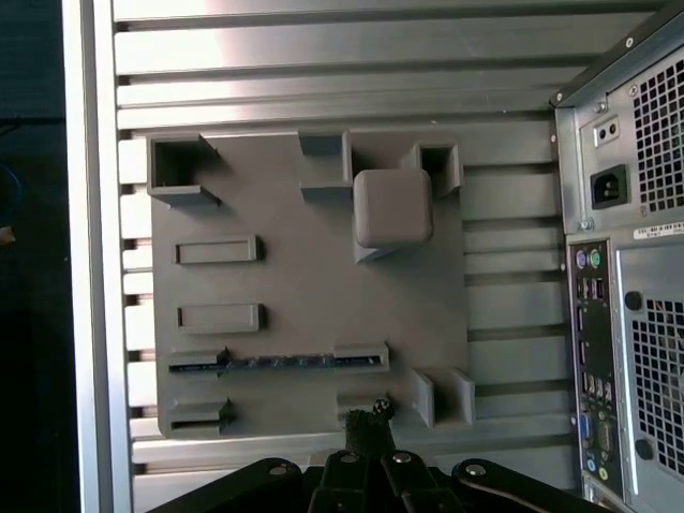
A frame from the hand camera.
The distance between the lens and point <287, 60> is 0.310 m.
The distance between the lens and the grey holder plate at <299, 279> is 0.296 m.
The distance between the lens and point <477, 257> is 0.307 m.
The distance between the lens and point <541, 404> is 0.303 m.
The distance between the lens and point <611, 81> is 0.258 m.
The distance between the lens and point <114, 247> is 0.300 m.
